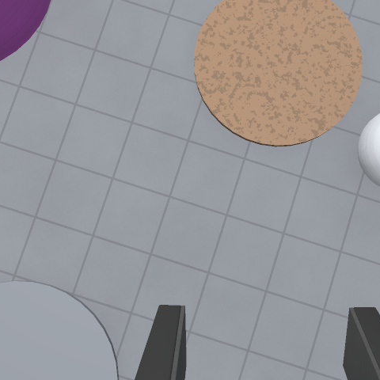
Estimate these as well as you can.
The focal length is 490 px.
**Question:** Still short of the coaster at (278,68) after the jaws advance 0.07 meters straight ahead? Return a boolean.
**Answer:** True

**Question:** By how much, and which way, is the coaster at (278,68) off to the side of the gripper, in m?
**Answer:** Maybe 0.020 meters to the right.

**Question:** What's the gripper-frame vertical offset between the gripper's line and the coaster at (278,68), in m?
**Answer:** That's 0.039 meters up, gripper frame.

